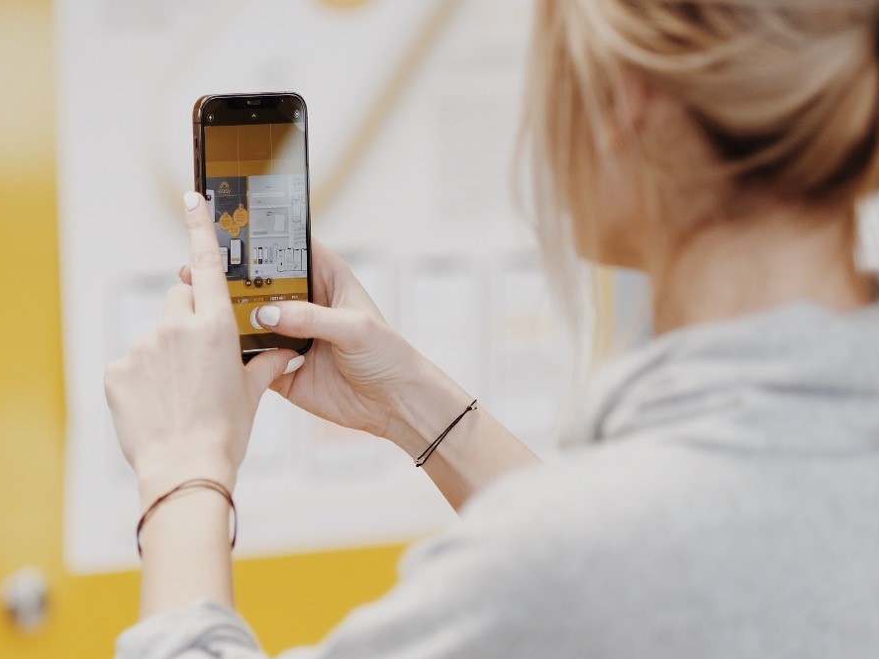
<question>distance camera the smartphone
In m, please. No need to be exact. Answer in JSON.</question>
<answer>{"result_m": 1.4}</answer>
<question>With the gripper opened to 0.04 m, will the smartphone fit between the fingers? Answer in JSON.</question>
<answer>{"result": false}</answer>
